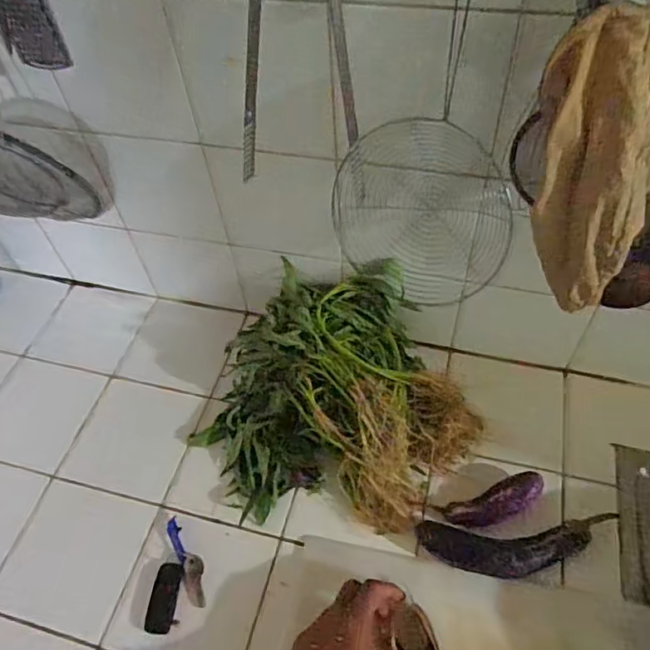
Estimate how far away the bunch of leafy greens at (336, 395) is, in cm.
67.3
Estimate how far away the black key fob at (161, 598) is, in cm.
60.3
